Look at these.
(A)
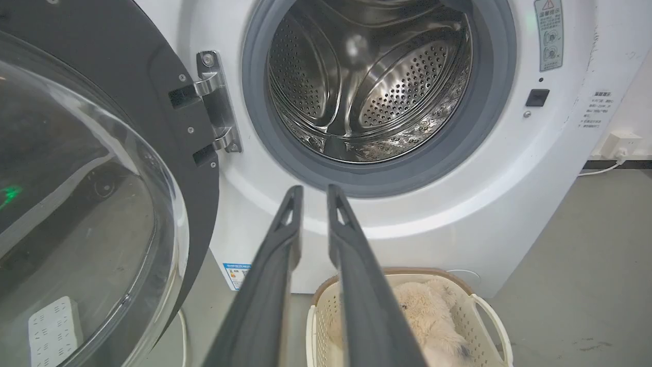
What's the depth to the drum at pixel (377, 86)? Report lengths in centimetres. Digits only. 68
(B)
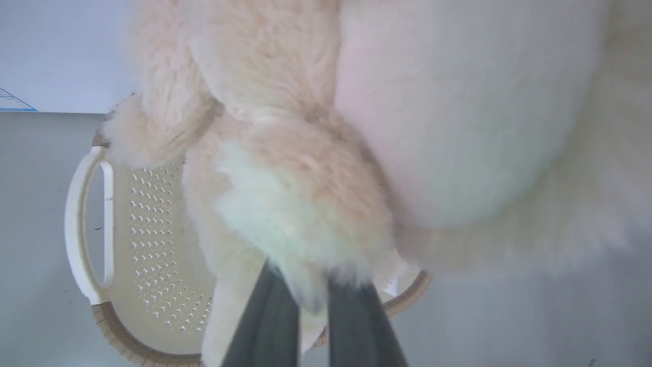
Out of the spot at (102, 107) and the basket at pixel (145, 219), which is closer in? basket at pixel (145, 219)
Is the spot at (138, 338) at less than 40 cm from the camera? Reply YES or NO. YES.
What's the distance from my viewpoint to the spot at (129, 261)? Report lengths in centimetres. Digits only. 21
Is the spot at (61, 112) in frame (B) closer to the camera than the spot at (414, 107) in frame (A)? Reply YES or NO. YES.
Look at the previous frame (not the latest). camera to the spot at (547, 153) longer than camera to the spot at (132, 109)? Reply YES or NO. YES.
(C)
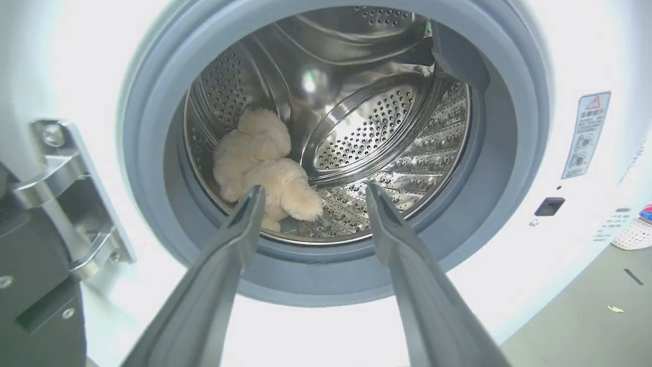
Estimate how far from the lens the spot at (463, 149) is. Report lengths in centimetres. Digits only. 28
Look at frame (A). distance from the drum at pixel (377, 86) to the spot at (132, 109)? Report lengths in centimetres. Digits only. 59
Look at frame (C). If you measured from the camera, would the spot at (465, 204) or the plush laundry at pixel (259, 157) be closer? spot at (465, 204)
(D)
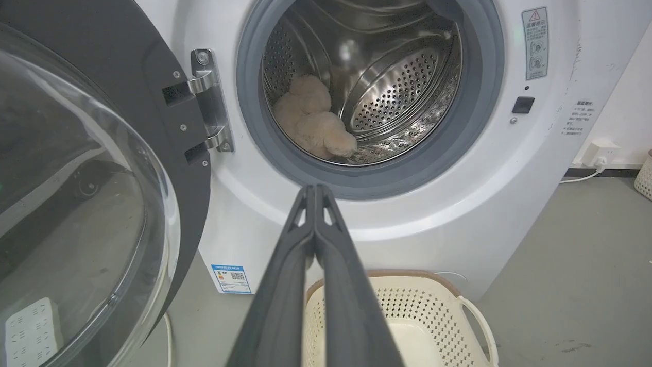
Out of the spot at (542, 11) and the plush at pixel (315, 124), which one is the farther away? plush at pixel (315, 124)
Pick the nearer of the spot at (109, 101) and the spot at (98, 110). spot at (98, 110)
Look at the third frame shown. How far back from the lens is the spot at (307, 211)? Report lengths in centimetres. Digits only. 44
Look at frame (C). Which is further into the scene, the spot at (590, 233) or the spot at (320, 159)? spot at (320, 159)
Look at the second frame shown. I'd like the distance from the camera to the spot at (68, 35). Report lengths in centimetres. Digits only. 19
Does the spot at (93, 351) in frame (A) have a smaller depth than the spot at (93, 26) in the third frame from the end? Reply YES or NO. NO.
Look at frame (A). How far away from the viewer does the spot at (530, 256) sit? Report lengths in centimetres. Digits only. 68
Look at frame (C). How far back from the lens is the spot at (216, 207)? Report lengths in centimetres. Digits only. 31
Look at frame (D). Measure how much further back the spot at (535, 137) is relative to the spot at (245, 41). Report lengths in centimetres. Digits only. 5
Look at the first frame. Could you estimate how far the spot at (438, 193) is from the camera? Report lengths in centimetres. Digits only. 41
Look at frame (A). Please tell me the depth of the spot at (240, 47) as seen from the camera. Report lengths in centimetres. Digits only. 30
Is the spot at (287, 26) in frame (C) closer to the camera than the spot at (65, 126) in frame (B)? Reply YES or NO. NO.
